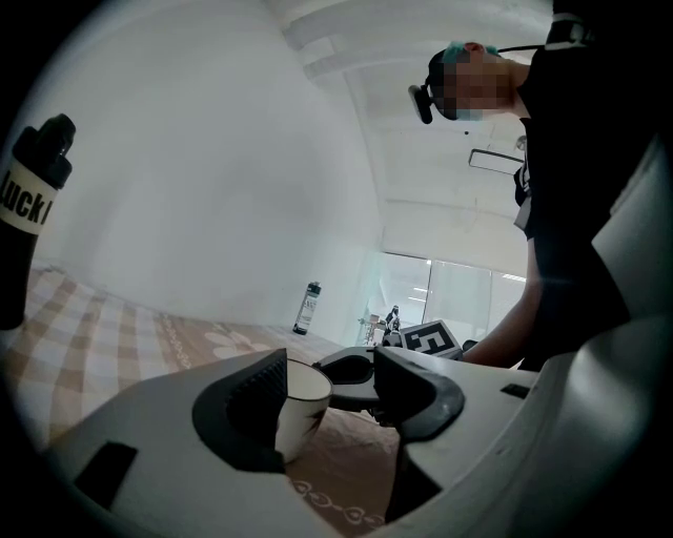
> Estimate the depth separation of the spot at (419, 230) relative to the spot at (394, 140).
approximately 0.75 metres
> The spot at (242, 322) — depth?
approximately 0.51 metres
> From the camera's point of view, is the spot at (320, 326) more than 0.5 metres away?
yes
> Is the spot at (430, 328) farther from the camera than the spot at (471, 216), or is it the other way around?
the spot at (471, 216)
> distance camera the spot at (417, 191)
approximately 2.18 metres
